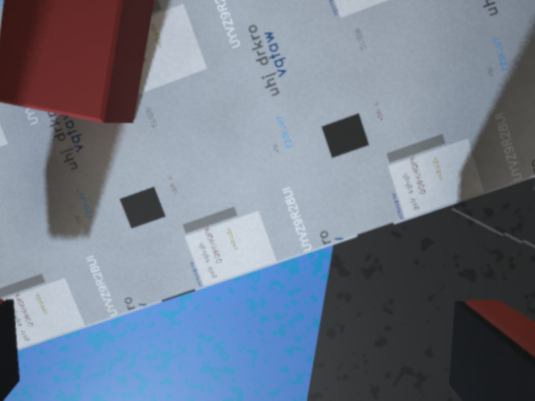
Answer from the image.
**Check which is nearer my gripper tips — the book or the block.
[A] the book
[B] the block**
A

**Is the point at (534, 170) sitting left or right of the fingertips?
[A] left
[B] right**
B

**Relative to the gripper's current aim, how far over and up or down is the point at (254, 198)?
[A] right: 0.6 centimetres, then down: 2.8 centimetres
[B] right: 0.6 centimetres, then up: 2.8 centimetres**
B

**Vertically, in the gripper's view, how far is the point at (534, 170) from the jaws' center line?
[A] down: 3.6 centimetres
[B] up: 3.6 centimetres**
B

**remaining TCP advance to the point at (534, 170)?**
1.9 centimetres

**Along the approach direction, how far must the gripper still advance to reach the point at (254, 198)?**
2.0 centimetres

